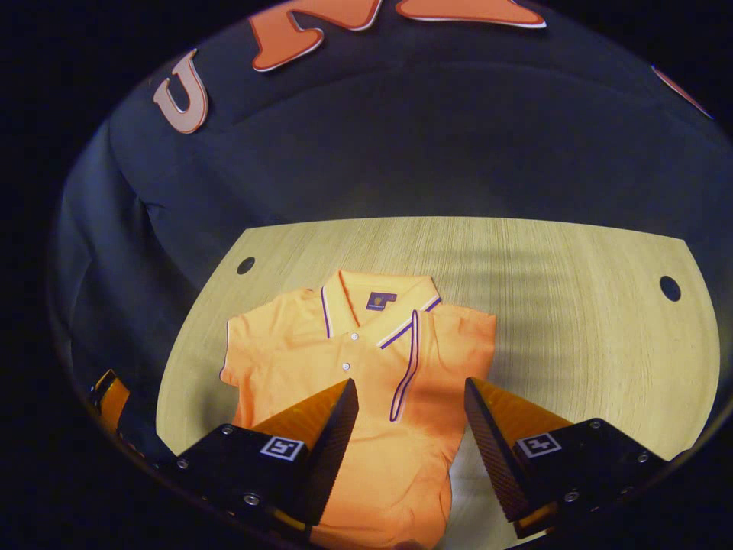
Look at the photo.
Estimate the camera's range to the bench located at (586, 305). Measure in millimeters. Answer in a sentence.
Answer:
Along the camera's viewing axis, the bench located at (586, 305) is 212 mm out.
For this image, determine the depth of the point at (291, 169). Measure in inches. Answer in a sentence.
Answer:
Relative to the camera, the point at (291, 169) sits at a depth of 15.7 in.
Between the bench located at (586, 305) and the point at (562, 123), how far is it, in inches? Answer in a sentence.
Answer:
The actual distance between the point at (562, 123) and the bench located at (586, 305) is close to 10.3 in.
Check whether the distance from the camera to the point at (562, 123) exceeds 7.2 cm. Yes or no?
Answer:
Yes
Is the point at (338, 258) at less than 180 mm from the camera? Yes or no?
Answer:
No
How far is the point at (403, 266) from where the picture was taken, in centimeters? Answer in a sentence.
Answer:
The z-distance from the camera to the point at (403, 266) is 36.0 cm.
